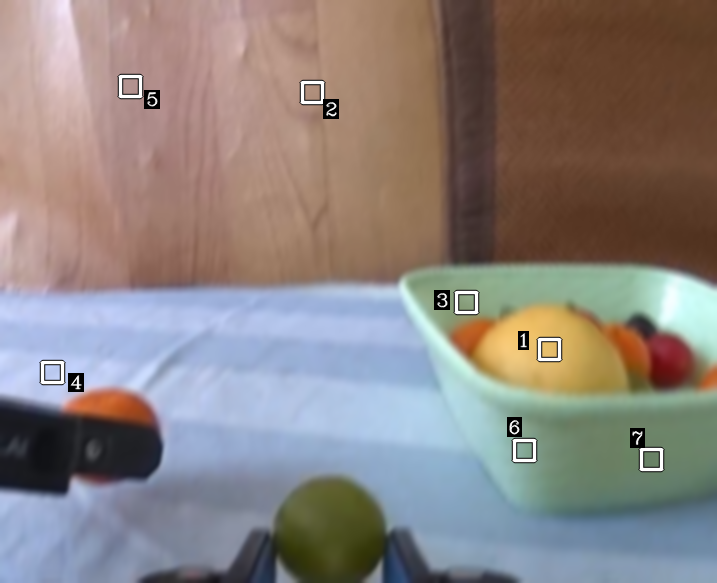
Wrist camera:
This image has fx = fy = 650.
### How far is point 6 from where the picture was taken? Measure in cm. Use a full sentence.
Seen from the camera, point 6 lies at a depth of 20.4cm.

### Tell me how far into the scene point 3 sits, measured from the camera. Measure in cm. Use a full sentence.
In camera coordinates, point 3 has a depth of 34.5cm.

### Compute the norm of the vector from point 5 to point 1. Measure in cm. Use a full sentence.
The straight-line distance between point 5 and point 1 is 43.6cm.

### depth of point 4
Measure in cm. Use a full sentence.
Measured from the camera, point 4 is 35.6cm away.

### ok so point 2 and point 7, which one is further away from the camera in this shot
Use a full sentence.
Depth comparison of point 2 and point 7: the farther is point 2.

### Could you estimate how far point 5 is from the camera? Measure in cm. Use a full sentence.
The distance between the camera and point 5 comes out to 51.6cm.

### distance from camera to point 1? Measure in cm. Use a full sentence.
The z-distance from the camera to point 1 is 22.3cm.

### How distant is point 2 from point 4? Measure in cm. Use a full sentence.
The actual distance between point 4 and point 2 is close to 28.2cm.

